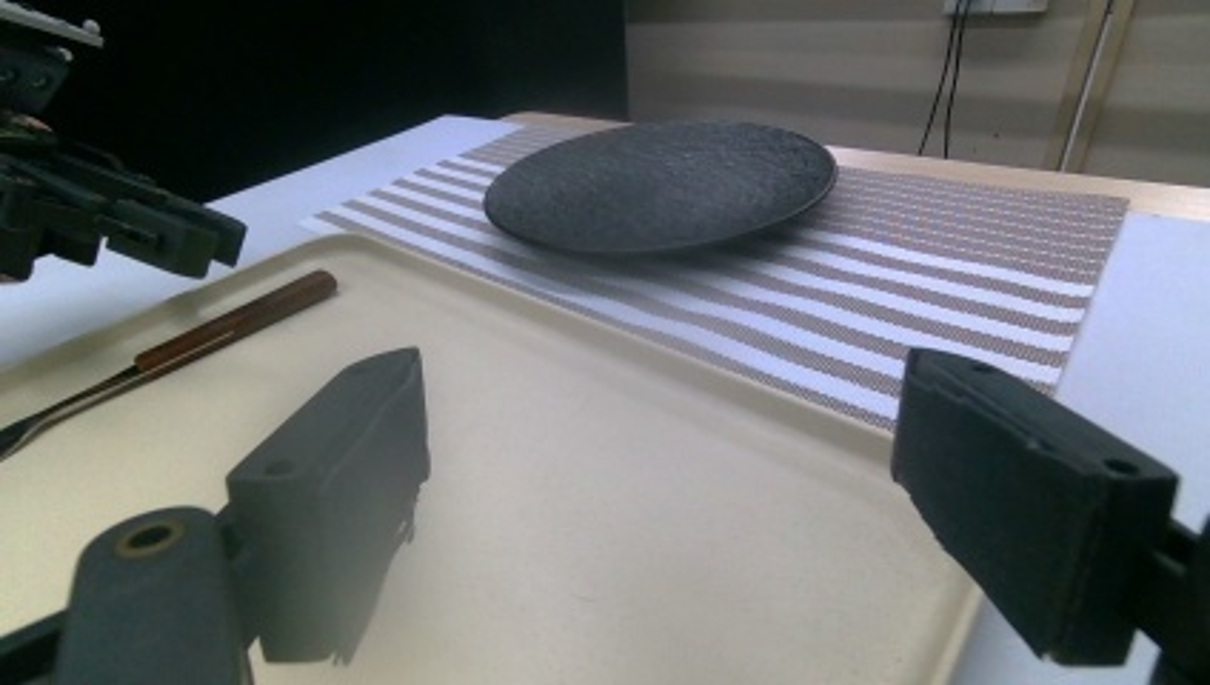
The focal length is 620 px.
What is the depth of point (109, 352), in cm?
30.9
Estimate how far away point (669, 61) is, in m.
1.590
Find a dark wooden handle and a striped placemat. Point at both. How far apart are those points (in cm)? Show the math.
Dark wooden handle: at (301, 292), depth: about 32.5 cm
Striped placemat: at (943, 264), depth: about 29.0 cm
Difference in the image plane: about 31.9 cm
Depth difference = 32.5 - 29.0 = 3.5 cm
Distance = sqrt(difference in the image plane^2 + depth difference^2) = sqrt(31.9^2 + 3.5^2) = 32.1 cm
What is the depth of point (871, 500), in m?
0.181
